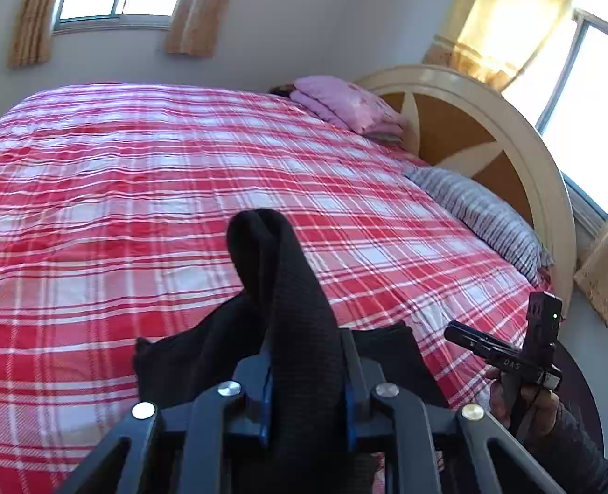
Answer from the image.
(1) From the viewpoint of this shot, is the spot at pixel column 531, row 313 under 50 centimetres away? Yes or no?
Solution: yes
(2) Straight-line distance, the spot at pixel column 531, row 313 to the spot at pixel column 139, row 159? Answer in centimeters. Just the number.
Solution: 74.8
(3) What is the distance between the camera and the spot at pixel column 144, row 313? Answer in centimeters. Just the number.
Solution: 28.2
